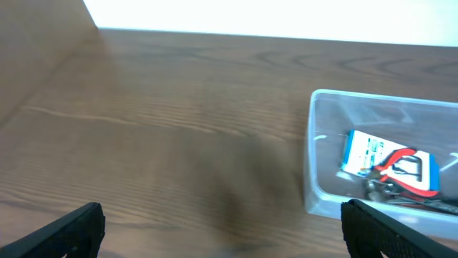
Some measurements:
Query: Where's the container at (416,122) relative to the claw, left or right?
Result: right
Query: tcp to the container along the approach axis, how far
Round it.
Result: 12 inches
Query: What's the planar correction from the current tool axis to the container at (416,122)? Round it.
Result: right by 13 inches, down by 4 inches
